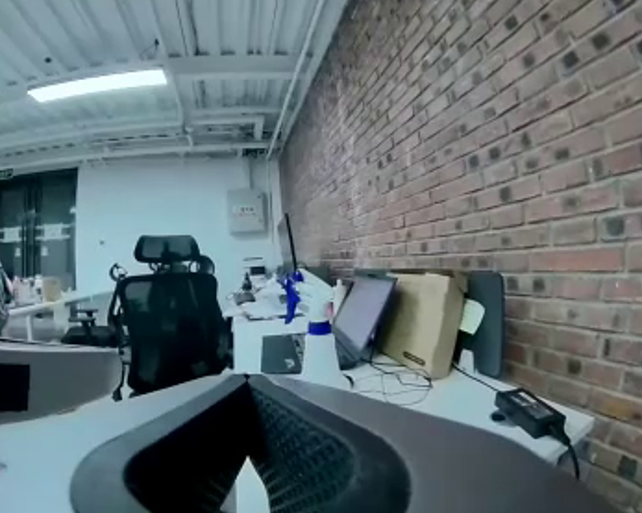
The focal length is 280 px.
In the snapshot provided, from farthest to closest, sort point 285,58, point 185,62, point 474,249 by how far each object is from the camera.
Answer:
1. point 285,58
2. point 185,62
3. point 474,249

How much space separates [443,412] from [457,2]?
108.0 cm

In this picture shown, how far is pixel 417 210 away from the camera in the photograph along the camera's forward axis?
1.058m

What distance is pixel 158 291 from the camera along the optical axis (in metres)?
1.167

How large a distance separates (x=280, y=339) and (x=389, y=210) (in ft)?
2.331

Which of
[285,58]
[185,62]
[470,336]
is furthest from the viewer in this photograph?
[285,58]

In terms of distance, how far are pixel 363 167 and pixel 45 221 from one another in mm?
3862

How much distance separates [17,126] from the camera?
5.662ft

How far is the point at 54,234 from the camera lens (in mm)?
2522

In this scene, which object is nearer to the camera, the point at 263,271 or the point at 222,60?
the point at 222,60

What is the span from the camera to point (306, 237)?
96.83 inches

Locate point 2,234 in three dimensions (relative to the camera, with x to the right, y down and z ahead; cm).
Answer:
(-418.9, -19.5, 222.8)

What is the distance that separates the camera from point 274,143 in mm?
3166

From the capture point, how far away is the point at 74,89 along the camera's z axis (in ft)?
4.272

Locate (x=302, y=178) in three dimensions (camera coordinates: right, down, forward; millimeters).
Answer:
(-152, -699, 2468)

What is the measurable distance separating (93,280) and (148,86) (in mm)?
2397

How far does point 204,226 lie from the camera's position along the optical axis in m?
3.145

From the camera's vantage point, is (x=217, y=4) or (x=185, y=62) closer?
(x=217, y=4)

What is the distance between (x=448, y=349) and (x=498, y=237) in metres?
0.322

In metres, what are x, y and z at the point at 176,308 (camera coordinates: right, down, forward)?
(-0.672, 0.261, 1.204)

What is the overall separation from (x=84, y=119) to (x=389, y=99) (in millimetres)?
3006

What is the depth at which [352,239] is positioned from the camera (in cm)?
159.9
